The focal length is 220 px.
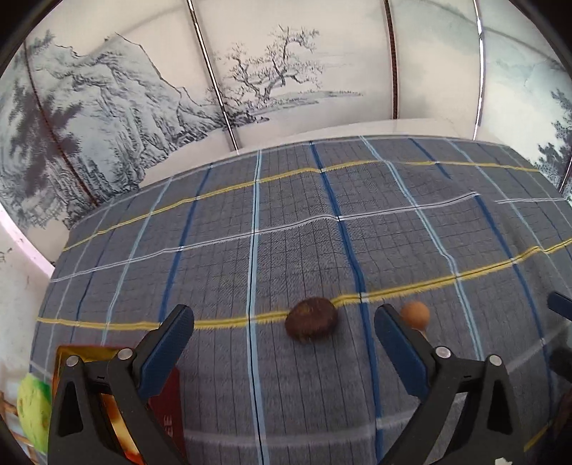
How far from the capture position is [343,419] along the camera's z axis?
0.379 ft

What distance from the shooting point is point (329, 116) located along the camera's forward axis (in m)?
0.524

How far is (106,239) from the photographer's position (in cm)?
33.5

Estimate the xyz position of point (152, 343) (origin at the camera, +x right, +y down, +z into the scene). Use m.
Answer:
(-0.052, 0.040, 0.069)

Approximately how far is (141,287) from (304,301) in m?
0.212

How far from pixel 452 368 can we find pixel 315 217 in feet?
0.718

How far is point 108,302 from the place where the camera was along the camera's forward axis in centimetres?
22.9

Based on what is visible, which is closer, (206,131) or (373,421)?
(373,421)

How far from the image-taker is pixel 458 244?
0.622 ft

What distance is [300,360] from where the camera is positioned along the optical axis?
0.155 m

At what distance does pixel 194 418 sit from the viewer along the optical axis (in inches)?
5.11

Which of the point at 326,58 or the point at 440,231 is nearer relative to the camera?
the point at 440,231

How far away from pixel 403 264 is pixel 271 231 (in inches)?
5.85

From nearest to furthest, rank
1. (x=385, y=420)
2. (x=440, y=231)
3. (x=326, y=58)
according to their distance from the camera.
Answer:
(x=385, y=420)
(x=440, y=231)
(x=326, y=58)

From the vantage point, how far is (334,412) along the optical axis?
0.120m

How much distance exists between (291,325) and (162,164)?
0.579 m

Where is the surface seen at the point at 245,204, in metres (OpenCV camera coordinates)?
(-0.054, -0.054, 0.301)
